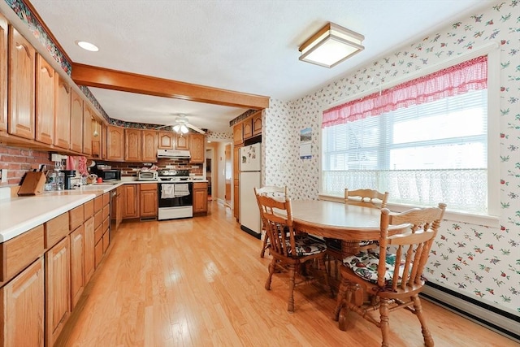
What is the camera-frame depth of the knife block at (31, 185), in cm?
194.3
